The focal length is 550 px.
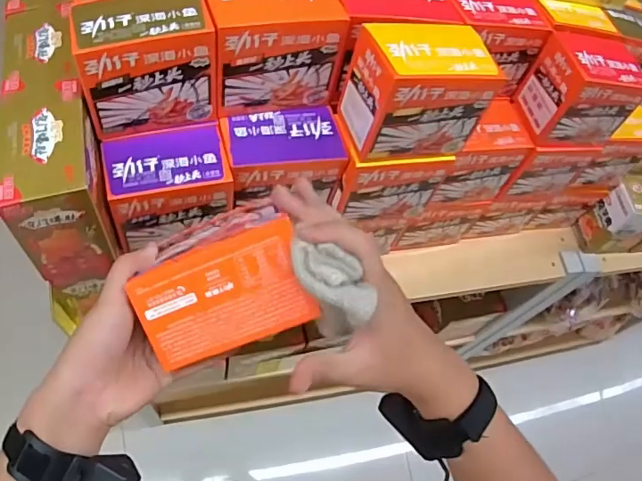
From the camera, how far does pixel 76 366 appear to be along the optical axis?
0.33m

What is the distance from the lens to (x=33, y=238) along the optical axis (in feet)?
1.46

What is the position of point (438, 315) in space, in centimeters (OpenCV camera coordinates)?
(23.0, 13.6, 103.9)

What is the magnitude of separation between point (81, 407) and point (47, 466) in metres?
0.05

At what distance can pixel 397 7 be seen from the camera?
1.621ft

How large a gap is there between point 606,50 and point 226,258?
0.52m

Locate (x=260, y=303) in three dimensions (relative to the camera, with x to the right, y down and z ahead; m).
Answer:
(-0.041, 0.042, 0.363)

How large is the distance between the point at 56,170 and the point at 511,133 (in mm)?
501

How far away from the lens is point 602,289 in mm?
1239

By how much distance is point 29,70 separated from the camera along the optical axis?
1.531 ft

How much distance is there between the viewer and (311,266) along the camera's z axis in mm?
341

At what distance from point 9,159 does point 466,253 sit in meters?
0.64

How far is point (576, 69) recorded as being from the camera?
0.52m

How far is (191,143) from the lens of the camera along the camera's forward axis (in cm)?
52.8

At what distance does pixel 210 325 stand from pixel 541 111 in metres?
0.47

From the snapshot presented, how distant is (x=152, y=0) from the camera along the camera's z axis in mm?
446

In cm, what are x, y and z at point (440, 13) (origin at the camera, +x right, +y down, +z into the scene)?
(12.7, -22.6, 50.5)
